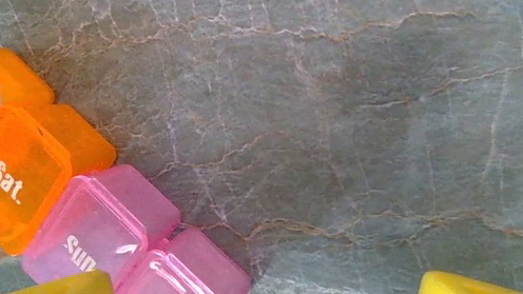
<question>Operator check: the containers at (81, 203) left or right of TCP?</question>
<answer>left</answer>
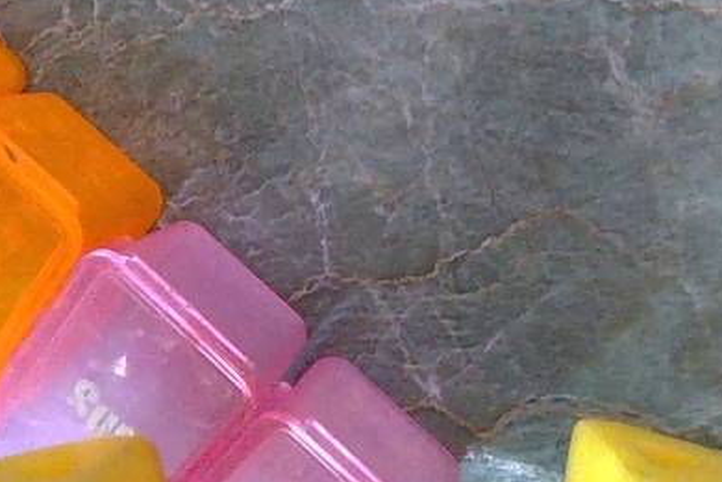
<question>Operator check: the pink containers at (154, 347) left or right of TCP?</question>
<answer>left</answer>
